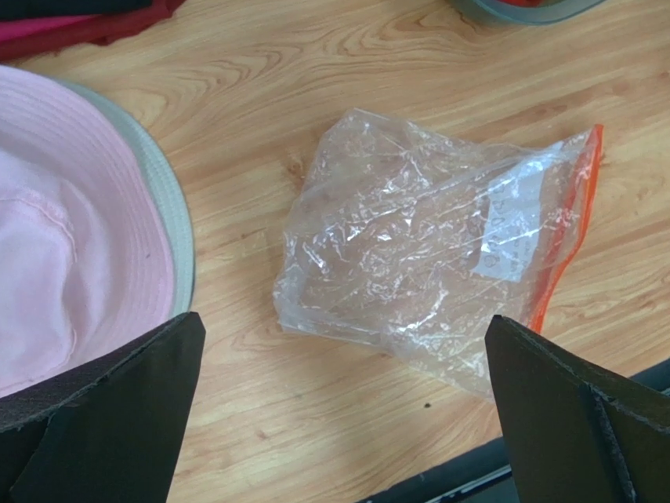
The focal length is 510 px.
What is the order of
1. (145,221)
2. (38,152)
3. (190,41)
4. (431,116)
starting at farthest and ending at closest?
(431,116)
(190,41)
(145,221)
(38,152)

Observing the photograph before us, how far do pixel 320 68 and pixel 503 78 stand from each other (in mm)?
166

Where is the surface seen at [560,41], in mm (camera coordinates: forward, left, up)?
(468, -209, 194)

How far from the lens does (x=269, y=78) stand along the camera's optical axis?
0.431 m

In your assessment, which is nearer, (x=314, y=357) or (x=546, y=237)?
(x=314, y=357)

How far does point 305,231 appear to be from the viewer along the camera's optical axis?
0.434 m

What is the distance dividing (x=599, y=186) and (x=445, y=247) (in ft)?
0.537

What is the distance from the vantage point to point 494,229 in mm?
448

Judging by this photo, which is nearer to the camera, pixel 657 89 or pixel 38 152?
pixel 38 152

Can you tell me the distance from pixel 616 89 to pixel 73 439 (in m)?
0.534

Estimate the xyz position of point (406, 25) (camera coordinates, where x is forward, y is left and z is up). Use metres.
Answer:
(0.448, -0.063, 0.197)

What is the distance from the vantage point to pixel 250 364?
0.427 m

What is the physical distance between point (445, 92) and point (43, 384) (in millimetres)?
424

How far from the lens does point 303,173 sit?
1.426 feet

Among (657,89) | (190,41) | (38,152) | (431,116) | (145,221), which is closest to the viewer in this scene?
(38,152)

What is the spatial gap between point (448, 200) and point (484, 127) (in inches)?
2.94

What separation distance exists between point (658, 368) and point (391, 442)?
27.5 cm

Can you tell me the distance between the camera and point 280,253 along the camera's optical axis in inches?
16.99

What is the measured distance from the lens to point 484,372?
0.456m

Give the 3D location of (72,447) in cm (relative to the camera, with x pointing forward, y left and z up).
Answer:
(7.8, 4.1, -3.0)

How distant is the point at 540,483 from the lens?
4.11 inches

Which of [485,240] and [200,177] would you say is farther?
[485,240]

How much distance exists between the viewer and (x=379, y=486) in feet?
1.452
